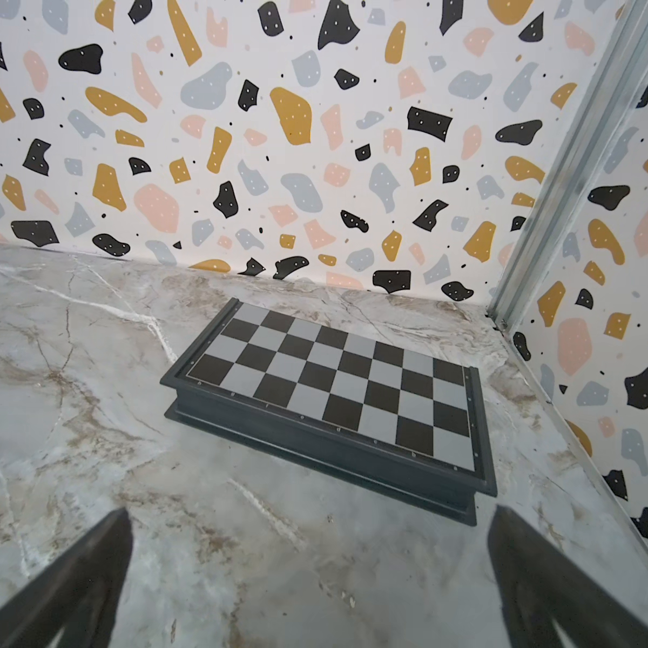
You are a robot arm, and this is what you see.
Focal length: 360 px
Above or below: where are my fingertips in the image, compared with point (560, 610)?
The fingertips appear above point (560, 610) in the image.
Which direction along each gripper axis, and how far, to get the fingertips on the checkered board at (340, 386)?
Move 0.8 in to the right, 3.5 in down and 7.1 in forward.
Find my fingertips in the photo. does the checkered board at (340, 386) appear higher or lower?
The checkered board at (340, 386) is higher in the photo.
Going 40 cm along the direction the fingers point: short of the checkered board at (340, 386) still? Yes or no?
No
